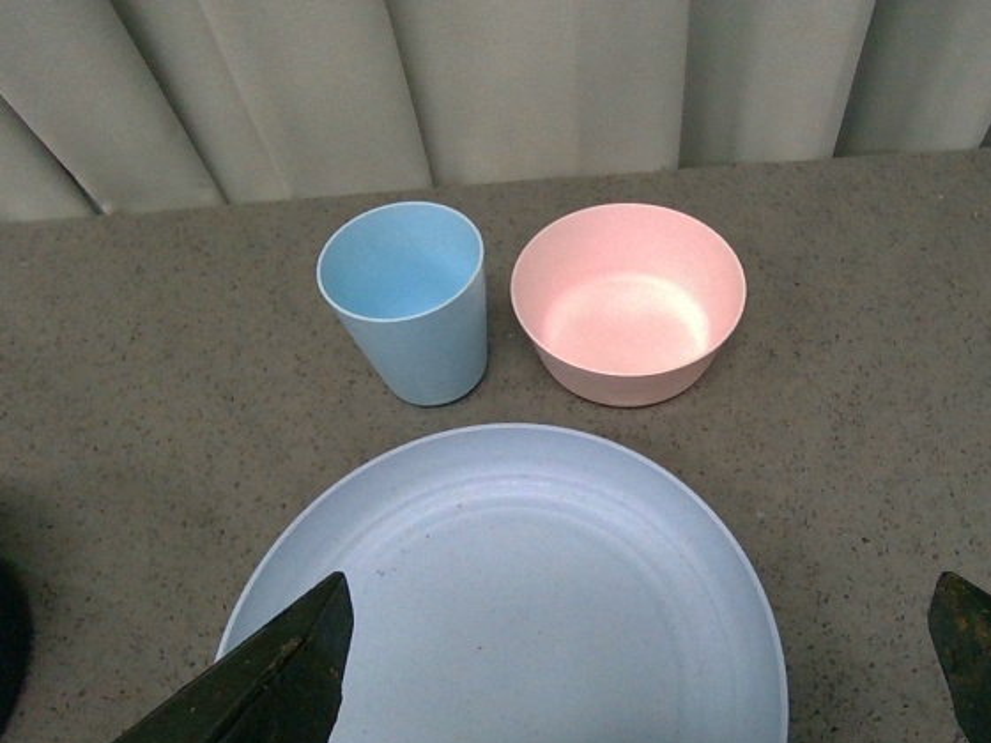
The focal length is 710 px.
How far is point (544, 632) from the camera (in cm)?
29.7
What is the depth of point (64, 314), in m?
0.425
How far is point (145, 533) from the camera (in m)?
0.341
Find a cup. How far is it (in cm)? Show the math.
Location: (402, 264)
Endpoints: (401, 202), (401, 397)
Size in the image = 397 - 202 = 195 px
Physical size: about 9.5 cm
Depth = focal length * physical size / size in the image = 710 * 9.5 / 195 = 34.6 cm
